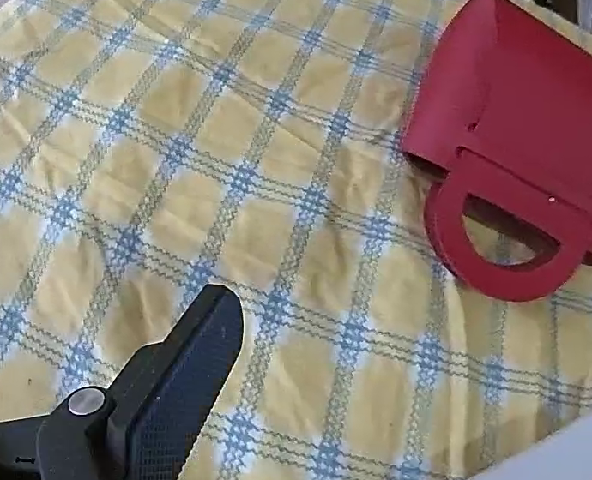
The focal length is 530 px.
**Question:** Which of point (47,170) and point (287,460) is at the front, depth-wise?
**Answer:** Point (287,460).

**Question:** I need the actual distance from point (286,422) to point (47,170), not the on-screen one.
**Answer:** About 129 mm.

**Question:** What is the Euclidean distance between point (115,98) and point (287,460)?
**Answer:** About 159 mm.

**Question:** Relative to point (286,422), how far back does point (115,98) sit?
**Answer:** About 46 mm.

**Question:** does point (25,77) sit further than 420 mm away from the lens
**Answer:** No.

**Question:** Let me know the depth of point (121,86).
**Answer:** About 220 mm.

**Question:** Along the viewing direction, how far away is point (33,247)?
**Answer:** About 181 mm.

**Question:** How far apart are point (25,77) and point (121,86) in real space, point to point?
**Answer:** About 48 mm.

